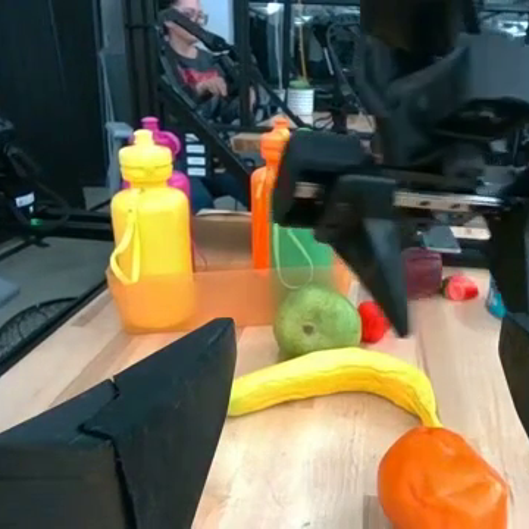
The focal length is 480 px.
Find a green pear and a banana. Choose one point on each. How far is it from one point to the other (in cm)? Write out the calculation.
Green pear: pixel (318, 324), depth ≈ 42.0 cm
Banana: pixel (328, 372), depth ≈ 39.5 cm
Difference in the image plane ≈ 3.8 cm
Depth difference = 42.0 - 39.5 = 2.5 cm
Total distance = sqrt(difference in the image plane^2 + depth difference^2) = sqrt(3.8^2 + 2.5^2) = 4.5 cm
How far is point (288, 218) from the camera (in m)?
0.264
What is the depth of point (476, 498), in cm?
24.8
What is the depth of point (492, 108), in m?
0.225
